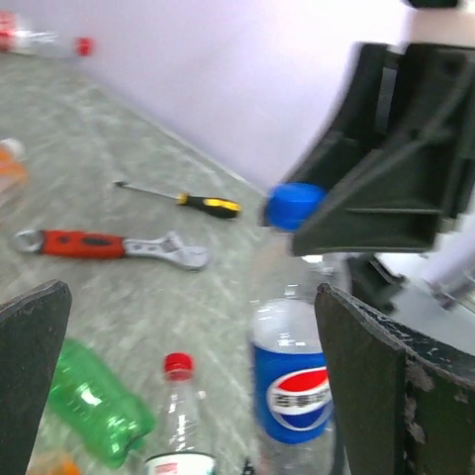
The green bottle lies to the gripper's left.
The forward offset of the green bottle from the gripper's fingertips along the approach axis is 1.3 inches.
